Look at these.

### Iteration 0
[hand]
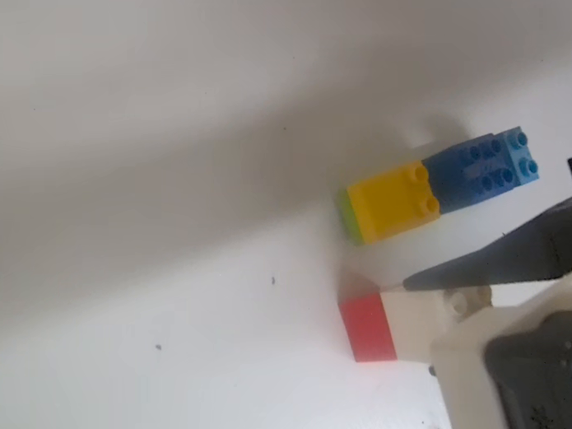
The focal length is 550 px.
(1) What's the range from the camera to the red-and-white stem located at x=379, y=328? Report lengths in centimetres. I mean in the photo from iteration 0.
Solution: 29.8 centimetres

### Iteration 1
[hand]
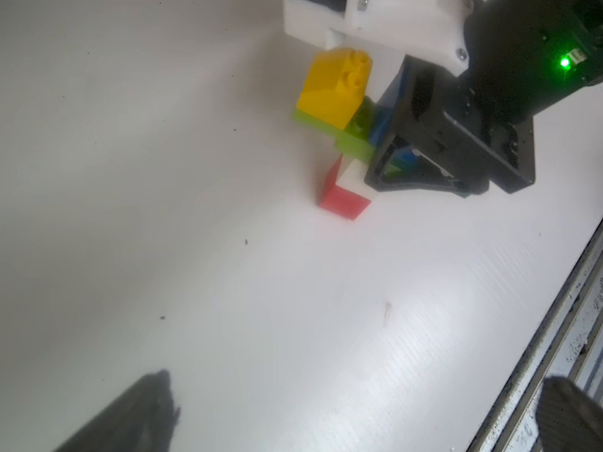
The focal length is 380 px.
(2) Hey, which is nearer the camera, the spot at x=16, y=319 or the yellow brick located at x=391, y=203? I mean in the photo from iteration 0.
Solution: the spot at x=16, y=319
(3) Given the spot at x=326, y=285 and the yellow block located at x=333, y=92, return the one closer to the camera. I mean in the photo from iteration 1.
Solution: the yellow block located at x=333, y=92
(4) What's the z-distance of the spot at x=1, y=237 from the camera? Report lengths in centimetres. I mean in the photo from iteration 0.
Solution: 24.5 centimetres
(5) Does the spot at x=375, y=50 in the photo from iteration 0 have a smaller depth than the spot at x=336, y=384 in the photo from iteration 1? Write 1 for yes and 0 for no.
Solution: 0
